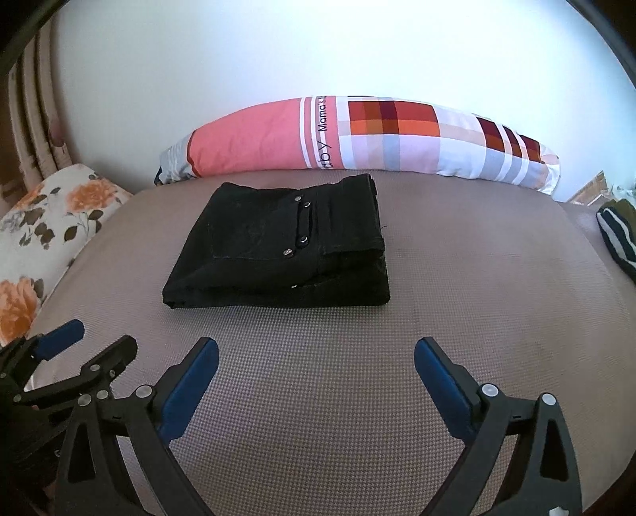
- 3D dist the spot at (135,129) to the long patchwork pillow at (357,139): 676 mm
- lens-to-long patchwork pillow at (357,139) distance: 398 mm
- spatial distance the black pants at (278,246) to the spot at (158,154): 625 mm
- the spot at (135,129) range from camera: 507 mm
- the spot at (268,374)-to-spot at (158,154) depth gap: 375 mm
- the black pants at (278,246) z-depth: 264 mm
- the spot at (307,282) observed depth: 225 mm
